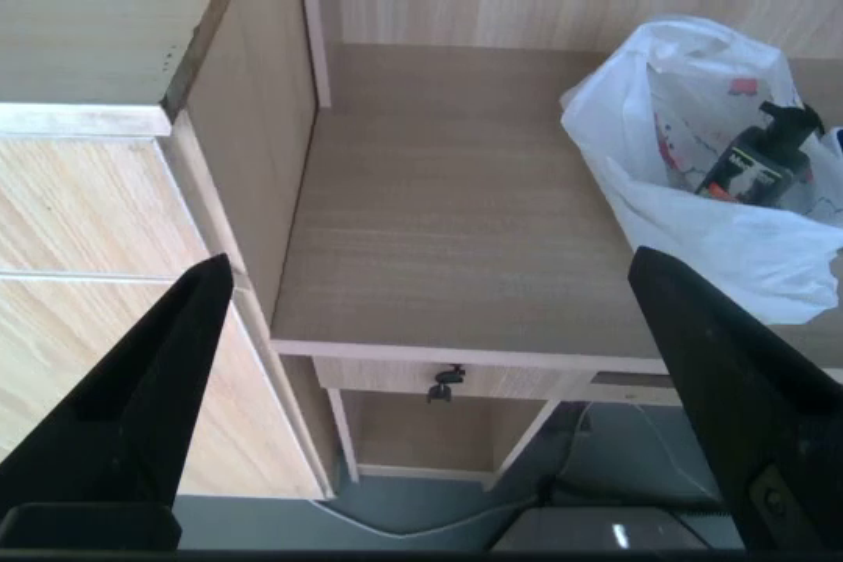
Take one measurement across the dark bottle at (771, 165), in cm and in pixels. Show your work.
Real size ≈ 6.0 cm
Endpoints: (737, 138), (793, 182)
Size in the image = √((793 - 737)² + (182 - 138)²) = 71 px
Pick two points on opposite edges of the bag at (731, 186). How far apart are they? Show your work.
Real size ≈ 30.5 cm
Endpoints: (629, 39), (820, 312)
Size in the image = √((820 - 629)² + (312 - 39)²) = 333 px
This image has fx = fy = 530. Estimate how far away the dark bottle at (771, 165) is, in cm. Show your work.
Distance = focal length · real size / size in the image = 530 · 6.0 / 71 = 44.8 cm
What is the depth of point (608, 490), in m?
1.038
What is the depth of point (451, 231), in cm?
52.7
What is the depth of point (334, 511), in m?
1.027
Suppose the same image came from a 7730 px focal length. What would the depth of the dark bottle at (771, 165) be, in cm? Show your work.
Distance = focal length · real size / size in the image = 7730 · 6.0 / 71 = 653.2 cm
